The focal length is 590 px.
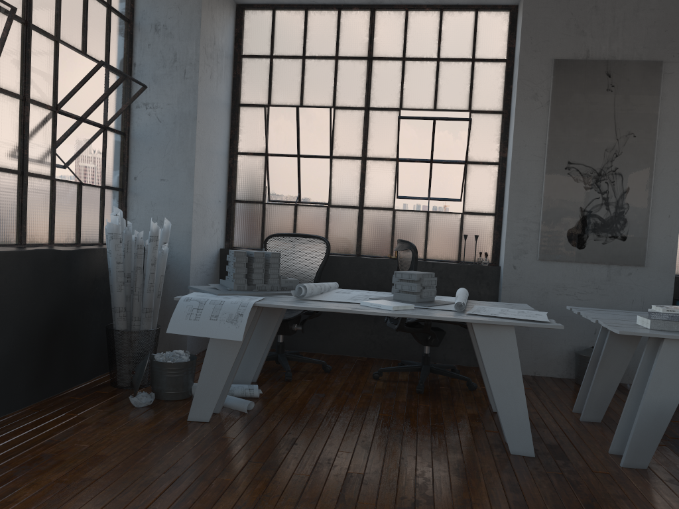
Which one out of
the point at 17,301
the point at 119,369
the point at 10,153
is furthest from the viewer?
the point at 119,369

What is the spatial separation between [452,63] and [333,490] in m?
4.04

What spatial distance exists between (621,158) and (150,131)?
3.82 metres

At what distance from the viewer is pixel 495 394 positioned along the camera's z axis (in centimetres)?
306

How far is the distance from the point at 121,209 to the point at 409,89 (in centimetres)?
271

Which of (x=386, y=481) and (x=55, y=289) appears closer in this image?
(x=386, y=481)

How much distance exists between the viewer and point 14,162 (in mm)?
3535

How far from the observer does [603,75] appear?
4748 millimetres

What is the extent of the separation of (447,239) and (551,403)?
1.79 metres

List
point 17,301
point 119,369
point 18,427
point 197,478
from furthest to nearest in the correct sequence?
point 119,369, point 17,301, point 18,427, point 197,478

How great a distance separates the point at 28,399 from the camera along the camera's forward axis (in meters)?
3.38

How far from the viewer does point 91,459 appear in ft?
8.79

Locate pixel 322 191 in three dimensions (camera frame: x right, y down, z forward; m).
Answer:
(-0.16, -0.75, 5.58)

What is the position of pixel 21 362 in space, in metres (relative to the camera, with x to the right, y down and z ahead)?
(-1.78, 0.52, 3.29)

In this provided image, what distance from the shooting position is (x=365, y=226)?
17.8ft

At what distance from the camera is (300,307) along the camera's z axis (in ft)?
10.2

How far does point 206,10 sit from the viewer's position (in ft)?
15.6

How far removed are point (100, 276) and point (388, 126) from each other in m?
2.81

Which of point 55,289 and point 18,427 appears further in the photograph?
point 55,289

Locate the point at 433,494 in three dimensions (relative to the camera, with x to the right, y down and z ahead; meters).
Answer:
(0.41, 0.96, 2.53)

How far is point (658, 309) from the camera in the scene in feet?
10.1

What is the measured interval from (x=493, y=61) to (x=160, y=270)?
339cm

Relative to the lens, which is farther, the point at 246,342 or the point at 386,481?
the point at 246,342
